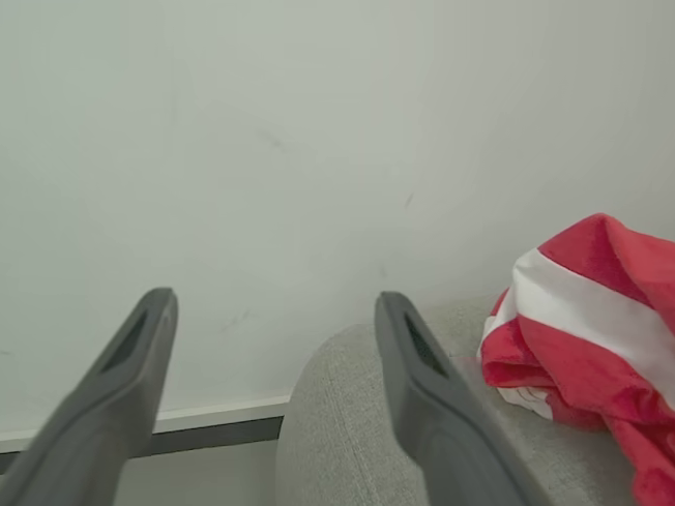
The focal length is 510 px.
The surface at (163, 105) is at a depth of 0.511 metres.
Between the surface at (655, 343) and the surface at (614, 95), the object deeper in the scene is the surface at (614, 95).
The z-distance from the camera to the surface at (610, 402) is 0.232 metres.
The image puts the surface at (427, 139) at a depth of 0.594 metres.
Measured from the camera, the surface at (575, 210) is 0.674 metres away.
The estimated depth of the surface at (143, 185) from the camera is 0.536 metres.
